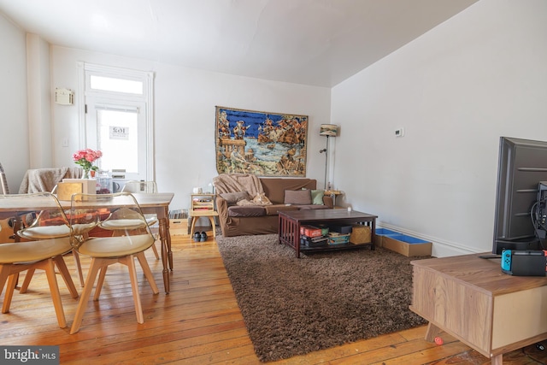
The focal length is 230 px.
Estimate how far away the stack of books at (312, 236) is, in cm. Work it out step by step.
Opposite edges: (300, 236), (328, 236)
Real span ~ 32.2 cm
Span in pixels = 328 - 300 = 28 px
Depth = focal length * real span / span in pixels = 230 * 32.2 / 28 = 264.5 cm
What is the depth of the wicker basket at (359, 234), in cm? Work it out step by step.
Opposite edges: (350, 235), (371, 235)
Real span ~ 25.3 cm
Span in pixels = 371 - 350 = 21 px
Depth = focal length * real span / span in pixels = 230 * 25.3 / 21 = 277.1 cm
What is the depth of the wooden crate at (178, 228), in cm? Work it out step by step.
Opposite edges: (169, 227), (188, 227)
Real span ~ 27.1 cm
Span in pixels = 188 - 169 = 19 px
Depth = focal length * real span / span in pixels = 230 * 27.1 / 19 = 328.1 cm
